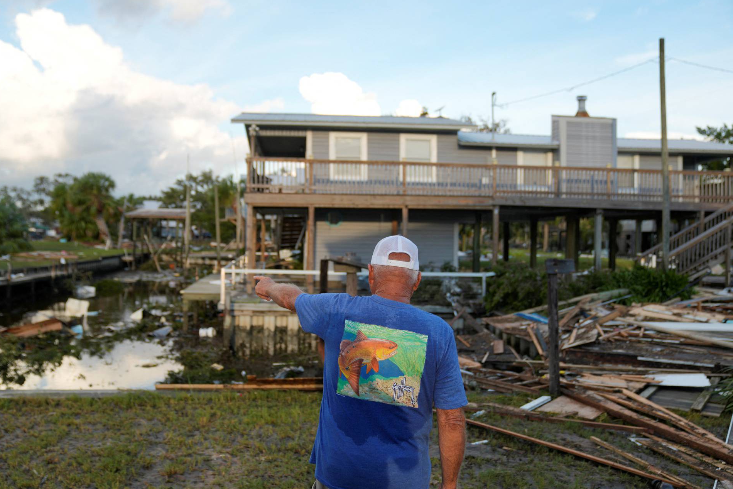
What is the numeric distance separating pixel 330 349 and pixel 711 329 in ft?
27.8

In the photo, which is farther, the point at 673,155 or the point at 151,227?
the point at 151,227

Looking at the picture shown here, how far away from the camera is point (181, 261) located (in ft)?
122

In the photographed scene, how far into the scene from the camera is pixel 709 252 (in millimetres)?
14103

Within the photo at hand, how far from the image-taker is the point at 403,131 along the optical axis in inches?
706

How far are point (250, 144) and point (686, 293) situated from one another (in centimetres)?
1348

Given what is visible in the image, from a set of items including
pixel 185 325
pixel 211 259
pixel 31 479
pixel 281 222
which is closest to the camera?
pixel 31 479

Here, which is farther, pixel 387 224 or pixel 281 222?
pixel 281 222

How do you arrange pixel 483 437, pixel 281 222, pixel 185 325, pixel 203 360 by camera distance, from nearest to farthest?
pixel 483 437
pixel 203 360
pixel 185 325
pixel 281 222

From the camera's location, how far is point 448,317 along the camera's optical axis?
13172mm

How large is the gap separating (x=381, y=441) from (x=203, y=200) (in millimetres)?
60730

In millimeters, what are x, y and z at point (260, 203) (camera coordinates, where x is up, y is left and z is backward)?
(1256, 3238, -15326)

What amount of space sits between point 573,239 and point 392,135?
25.8 ft

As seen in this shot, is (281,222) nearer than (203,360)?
No

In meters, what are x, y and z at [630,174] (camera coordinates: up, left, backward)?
(2.51, -9.42, -17.85)

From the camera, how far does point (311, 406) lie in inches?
243

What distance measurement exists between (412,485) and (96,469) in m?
3.43

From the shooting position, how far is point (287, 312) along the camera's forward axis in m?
13.2

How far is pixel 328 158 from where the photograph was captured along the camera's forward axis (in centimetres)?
1765

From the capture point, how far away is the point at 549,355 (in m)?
6.94

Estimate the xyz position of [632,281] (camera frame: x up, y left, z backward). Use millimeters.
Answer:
(-932, -6774, -12760)

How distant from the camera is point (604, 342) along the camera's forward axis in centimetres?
881

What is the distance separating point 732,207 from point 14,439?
60.1ft
